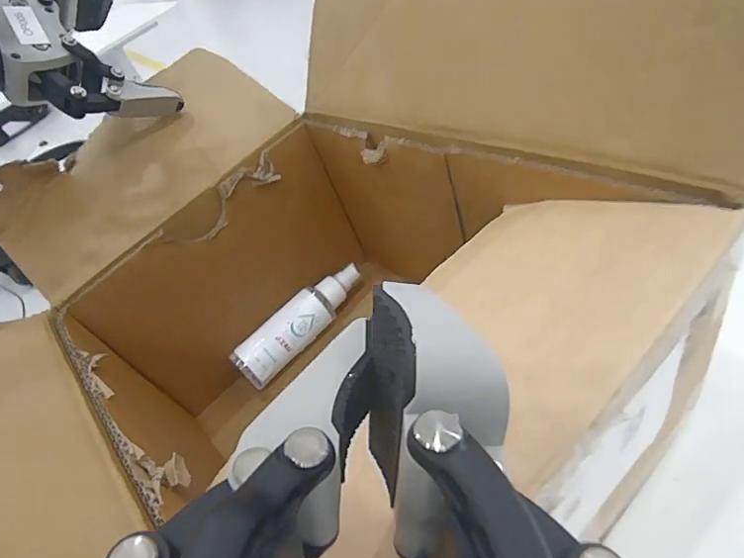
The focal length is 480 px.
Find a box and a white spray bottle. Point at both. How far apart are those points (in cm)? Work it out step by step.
Box: pixel (594, 313), depth ≈ 17.3 cm
White spray bottle: pixel (292, 329), depth ≈ 40.6 cm
Gap in the image plane ≈ 15.4 cm
Depth gap = 40.6 − 17.3 = 23.3 cm
Total distance = √(gap in the image plane² + depth gap²) = √(15.4² + 23.3²) = 27.9 cm
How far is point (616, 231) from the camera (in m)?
0.195
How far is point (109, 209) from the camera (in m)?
0.347
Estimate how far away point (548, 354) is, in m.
0.169
